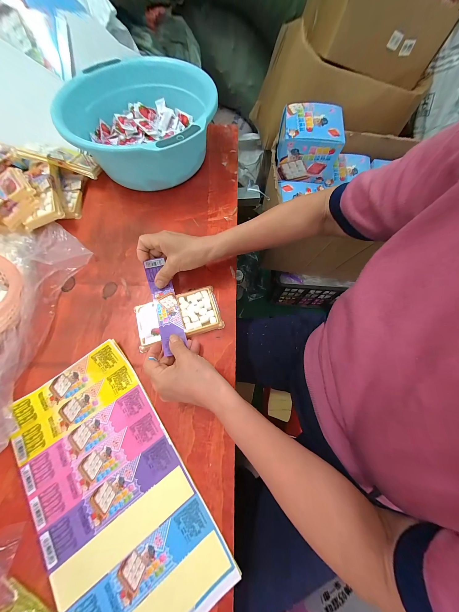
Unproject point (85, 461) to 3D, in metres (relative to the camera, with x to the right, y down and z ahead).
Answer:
(-0.190, 0.206, 0.256)

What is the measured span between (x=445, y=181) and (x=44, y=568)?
0.573 metres

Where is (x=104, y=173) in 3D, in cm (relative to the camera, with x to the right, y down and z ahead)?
(-27.4, -28.9, 42.3)

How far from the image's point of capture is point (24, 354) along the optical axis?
29.8cm

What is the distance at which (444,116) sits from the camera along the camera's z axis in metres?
0.739

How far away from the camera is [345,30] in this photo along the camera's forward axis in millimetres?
542

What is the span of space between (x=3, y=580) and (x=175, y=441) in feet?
0.714

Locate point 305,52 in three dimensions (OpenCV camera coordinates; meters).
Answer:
(0.234, -0.776, 0.593)

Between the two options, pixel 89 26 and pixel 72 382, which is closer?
pixel 72 382

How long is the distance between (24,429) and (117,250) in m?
0.306

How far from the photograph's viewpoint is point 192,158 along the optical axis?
0.388m

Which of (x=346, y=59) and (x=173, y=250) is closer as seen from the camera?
(x=173, y=250)

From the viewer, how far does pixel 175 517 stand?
0.786ft

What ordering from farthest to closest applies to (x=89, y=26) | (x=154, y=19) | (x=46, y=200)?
(x=154, y=19)
(x=89, y=26)
(x=46, y=200)

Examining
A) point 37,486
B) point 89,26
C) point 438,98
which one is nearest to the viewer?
point 37,486

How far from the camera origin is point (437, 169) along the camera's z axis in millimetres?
172

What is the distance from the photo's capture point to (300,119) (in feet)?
1.773

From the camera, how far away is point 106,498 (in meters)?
0.242

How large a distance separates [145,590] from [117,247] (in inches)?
18.79

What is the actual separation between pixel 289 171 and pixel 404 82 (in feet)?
1.865

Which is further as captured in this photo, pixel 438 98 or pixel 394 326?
pixel 438 98

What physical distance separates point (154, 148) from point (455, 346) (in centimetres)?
44.4

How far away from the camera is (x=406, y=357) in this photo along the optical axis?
0.606ft
